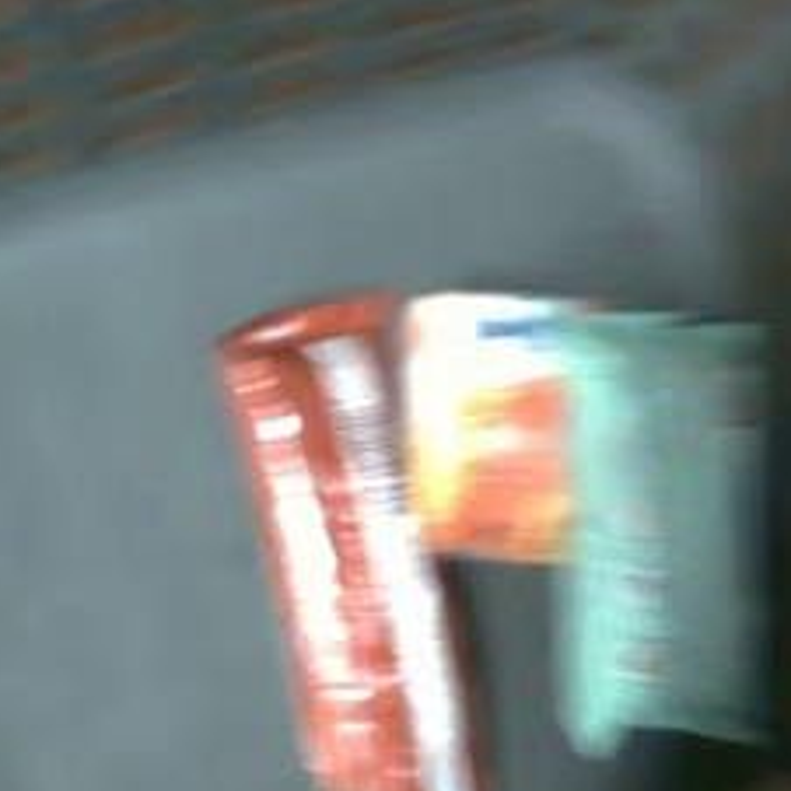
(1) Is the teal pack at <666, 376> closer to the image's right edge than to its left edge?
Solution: yes
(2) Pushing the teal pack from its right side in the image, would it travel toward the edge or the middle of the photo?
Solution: the middle
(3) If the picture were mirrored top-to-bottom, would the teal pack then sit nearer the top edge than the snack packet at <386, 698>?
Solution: no
